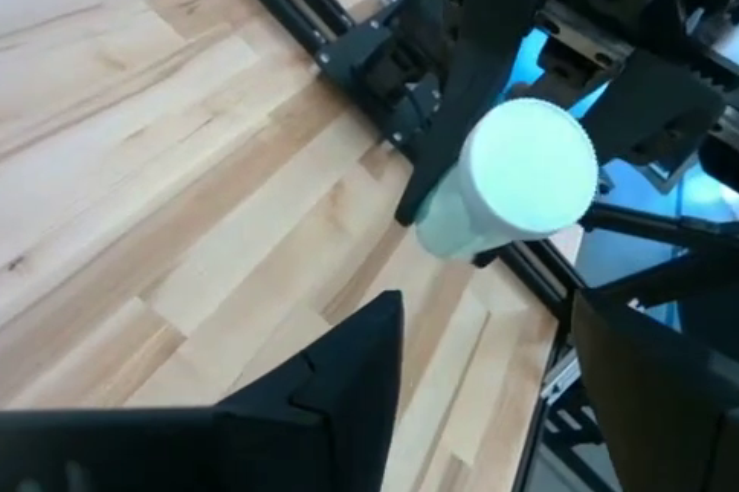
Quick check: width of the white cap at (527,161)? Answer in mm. Approximately 25 mm.
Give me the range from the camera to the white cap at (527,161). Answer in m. Estimated at 0.089 m.
